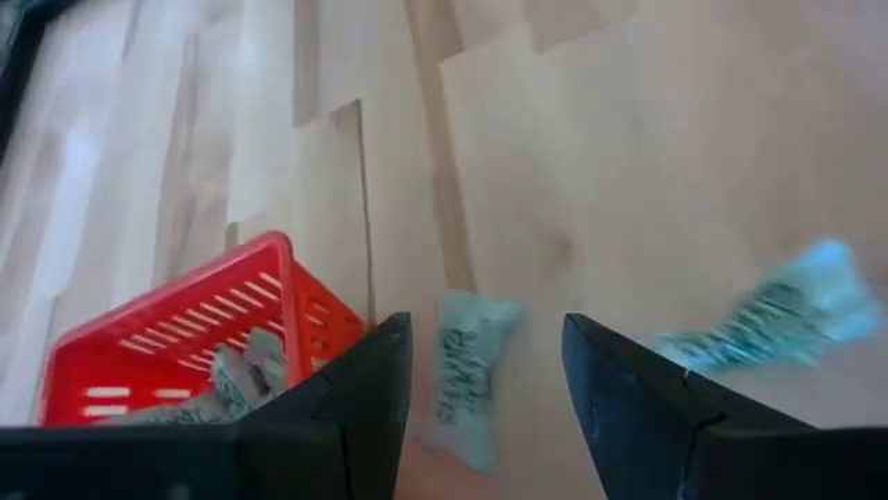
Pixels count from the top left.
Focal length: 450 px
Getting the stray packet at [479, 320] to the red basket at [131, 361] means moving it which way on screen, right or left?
Left

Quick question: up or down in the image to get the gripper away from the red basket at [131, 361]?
Up

